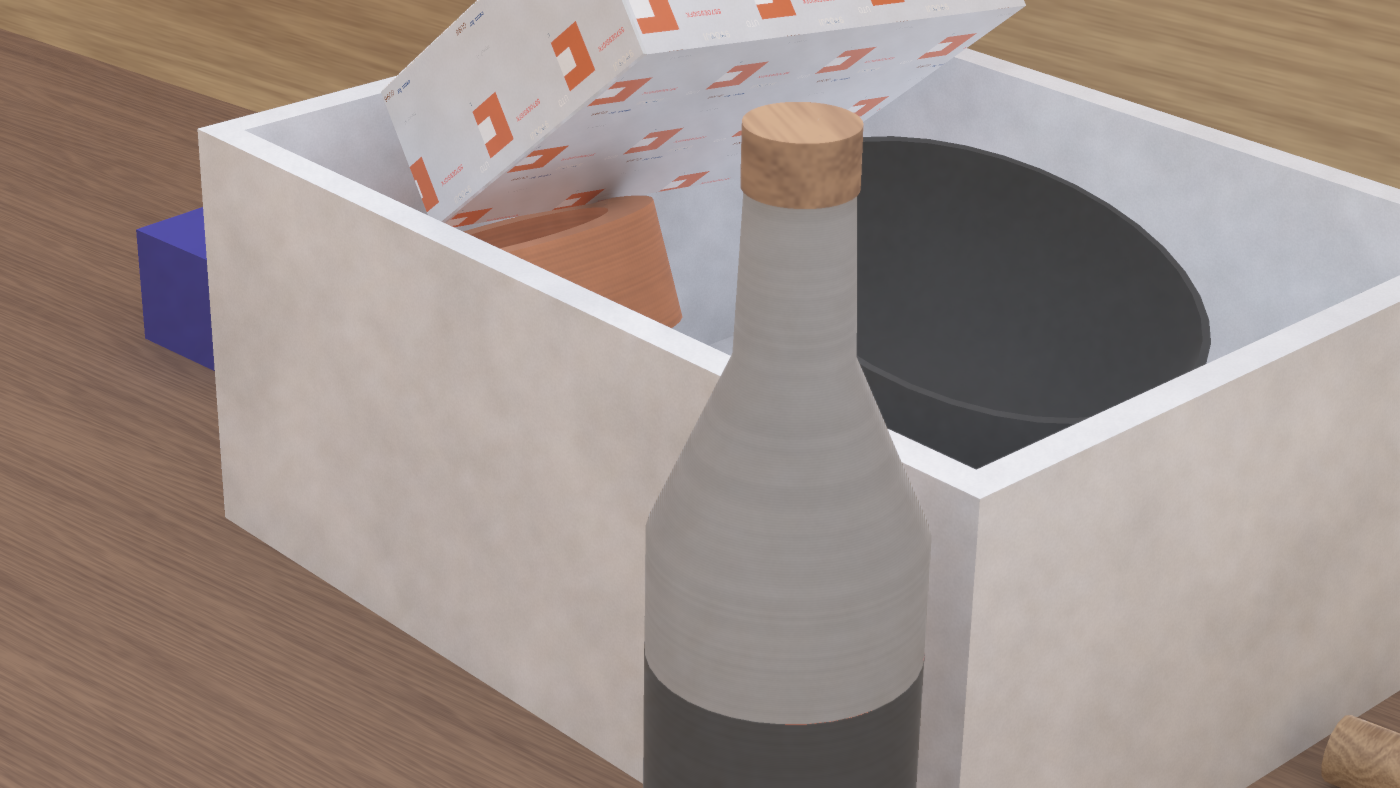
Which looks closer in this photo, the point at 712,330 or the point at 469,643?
the point at 469,643

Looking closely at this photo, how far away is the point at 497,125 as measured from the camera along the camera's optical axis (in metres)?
0.975

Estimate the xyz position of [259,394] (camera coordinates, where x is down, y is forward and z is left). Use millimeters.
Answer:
(0, 1037, 173)

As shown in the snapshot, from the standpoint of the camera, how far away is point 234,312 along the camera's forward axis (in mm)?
1032

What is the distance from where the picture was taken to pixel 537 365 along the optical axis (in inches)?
35.14

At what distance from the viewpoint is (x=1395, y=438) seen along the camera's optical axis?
0.913m

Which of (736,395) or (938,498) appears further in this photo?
(938,498)

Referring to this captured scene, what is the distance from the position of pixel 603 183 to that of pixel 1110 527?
0.317 m

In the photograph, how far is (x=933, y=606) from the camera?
0.780 metres

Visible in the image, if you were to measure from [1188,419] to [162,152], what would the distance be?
80.2 centimetres

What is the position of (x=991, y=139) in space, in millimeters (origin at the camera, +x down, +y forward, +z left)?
(-107, 1103, -122)

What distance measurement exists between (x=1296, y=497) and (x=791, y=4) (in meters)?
0.253

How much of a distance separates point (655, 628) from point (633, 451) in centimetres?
17.7

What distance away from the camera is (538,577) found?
0.929 m

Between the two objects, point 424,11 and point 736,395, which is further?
point 424,11

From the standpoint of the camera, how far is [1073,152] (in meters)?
1.071

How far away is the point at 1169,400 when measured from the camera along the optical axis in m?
0.811

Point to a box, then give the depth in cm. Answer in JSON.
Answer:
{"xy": [644, 90], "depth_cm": 94.5}
